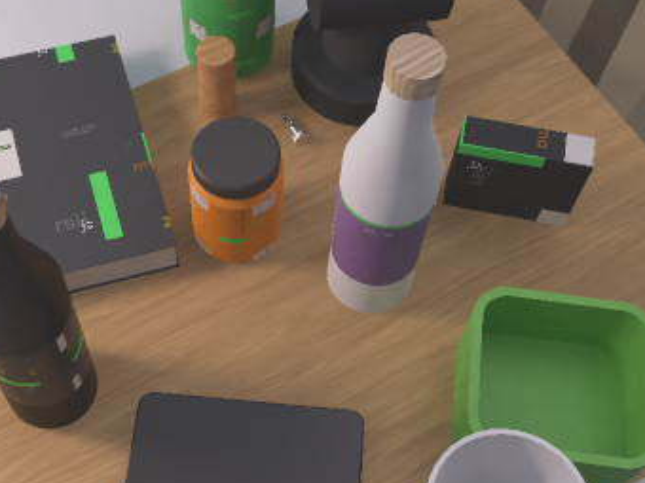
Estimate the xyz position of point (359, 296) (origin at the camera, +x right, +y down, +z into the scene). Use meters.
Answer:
(0.025, 0.038, 0.694)

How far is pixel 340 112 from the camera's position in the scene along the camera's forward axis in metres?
0.78

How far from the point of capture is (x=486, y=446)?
1.899ft

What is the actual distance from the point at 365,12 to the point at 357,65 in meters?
0.07

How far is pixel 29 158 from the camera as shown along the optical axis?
28.50 inches

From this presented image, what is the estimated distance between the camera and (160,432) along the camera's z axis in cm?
64.9

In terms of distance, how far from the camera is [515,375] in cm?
69.1

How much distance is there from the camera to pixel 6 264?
503 millimetres

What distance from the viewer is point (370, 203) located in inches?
23.53

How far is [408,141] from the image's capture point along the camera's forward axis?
1.852 ft

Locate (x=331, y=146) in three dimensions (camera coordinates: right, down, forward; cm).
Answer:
(0.6, -7.1, 78.2)

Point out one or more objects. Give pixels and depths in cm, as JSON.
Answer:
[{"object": "bottle", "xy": [16, 305], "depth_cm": 52.3}, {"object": "bin", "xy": [564, 379], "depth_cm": 69.2}, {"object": "book", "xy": [67, 158], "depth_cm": 72.6}]
